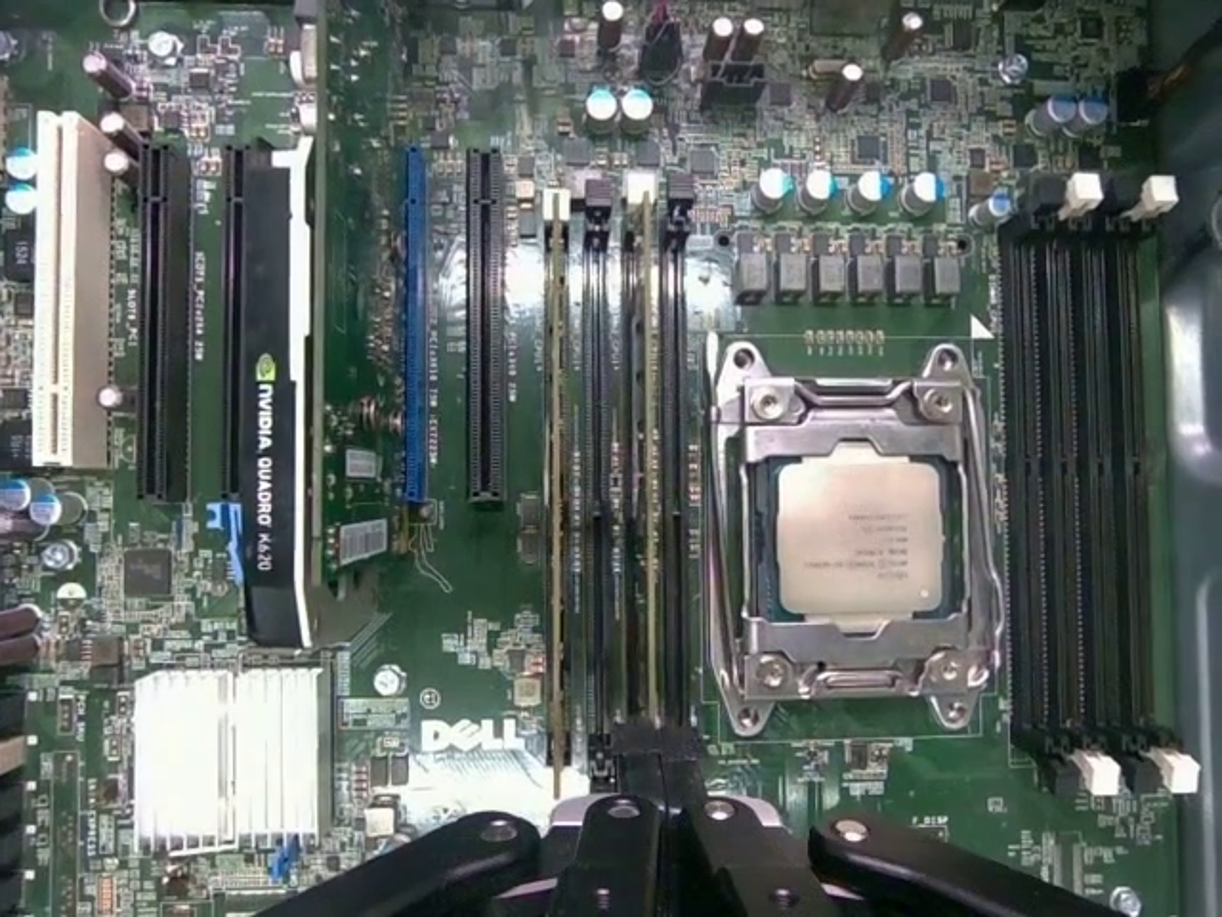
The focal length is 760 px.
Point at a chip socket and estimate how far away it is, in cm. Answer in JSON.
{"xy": [860, 511], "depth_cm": 19.4}
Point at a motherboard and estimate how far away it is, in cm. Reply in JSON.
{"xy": [506, 381], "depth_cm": 19.8}
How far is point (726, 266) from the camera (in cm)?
20.2
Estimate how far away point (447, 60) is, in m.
0.201
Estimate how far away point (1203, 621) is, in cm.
19.8
